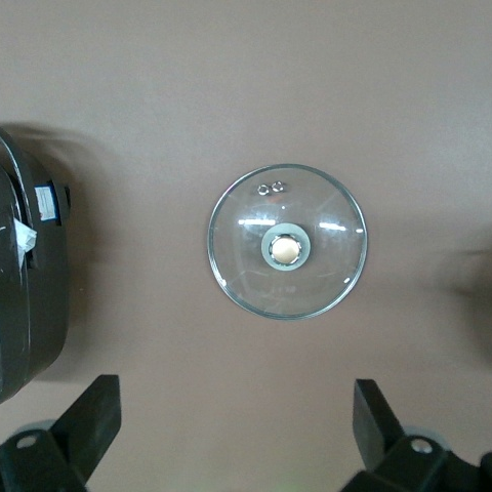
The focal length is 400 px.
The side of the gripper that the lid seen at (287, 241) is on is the right.
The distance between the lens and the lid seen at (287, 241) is 22 in.
